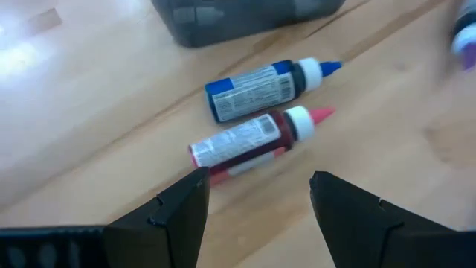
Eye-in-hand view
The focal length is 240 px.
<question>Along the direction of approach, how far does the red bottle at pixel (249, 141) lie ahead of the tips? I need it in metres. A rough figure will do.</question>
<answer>Around 0.07 m.</answer>
